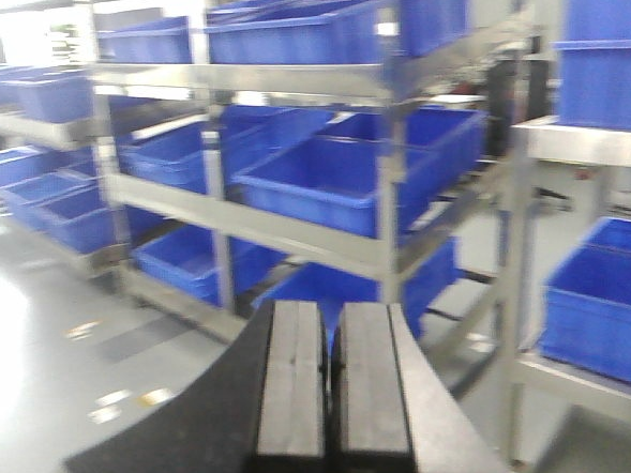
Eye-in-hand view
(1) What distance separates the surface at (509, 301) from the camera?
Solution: Approximately 111.8 centimetres.
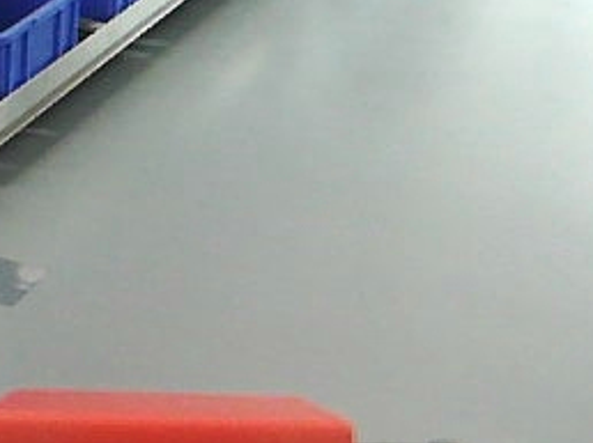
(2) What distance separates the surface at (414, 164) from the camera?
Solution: Approximately 234.4 centimetres.
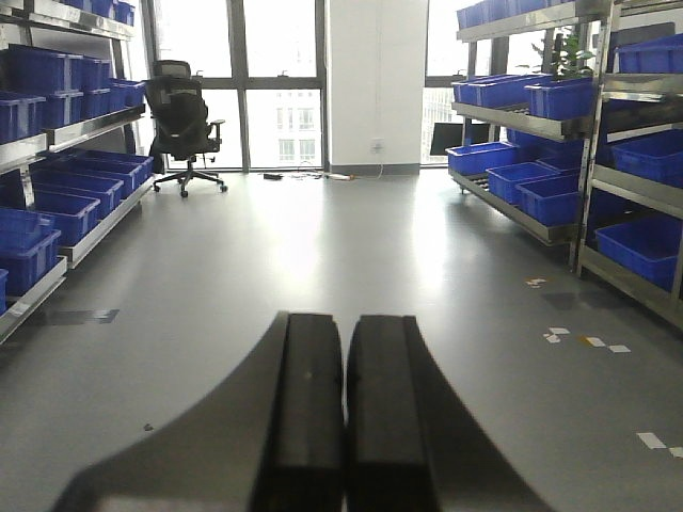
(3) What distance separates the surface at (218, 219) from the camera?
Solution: Approximately 354.2 centimetres.
